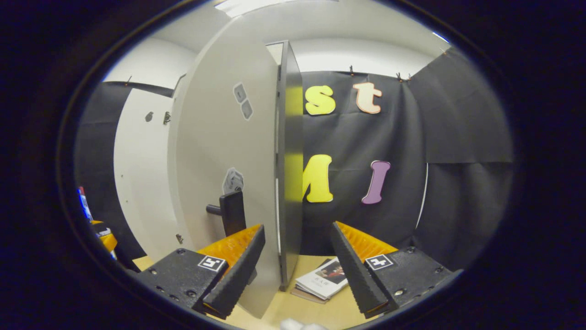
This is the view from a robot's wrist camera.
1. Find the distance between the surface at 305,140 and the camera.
The range from the camera to the surface at 305,140 is 86 centimetres.
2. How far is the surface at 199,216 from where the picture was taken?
The surface at 199,216 is at a depth of 12 centimetres.
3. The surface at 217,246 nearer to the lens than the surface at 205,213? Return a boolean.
True
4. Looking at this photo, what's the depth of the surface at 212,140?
The surface at 212,140 has a depth from the camera of 14 centimetres.
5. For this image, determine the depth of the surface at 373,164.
The depth of the surface at 373,164 is 76 centimetres.
